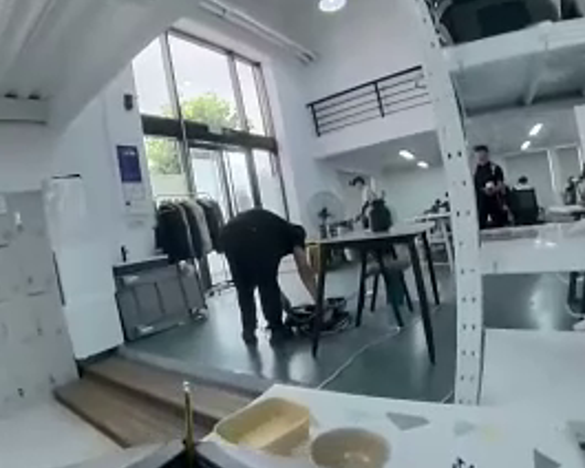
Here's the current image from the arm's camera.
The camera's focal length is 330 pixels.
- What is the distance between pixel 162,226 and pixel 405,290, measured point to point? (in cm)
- Looks like 268.7 cm.
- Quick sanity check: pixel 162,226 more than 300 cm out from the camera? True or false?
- True.
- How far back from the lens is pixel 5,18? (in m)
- Around 1.507 m.
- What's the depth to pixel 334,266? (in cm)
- Depth: 591.8 cm.
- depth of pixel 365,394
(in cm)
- Pixel 365,394 sits about 152.2 cm away.
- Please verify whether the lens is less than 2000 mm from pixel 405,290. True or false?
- False.
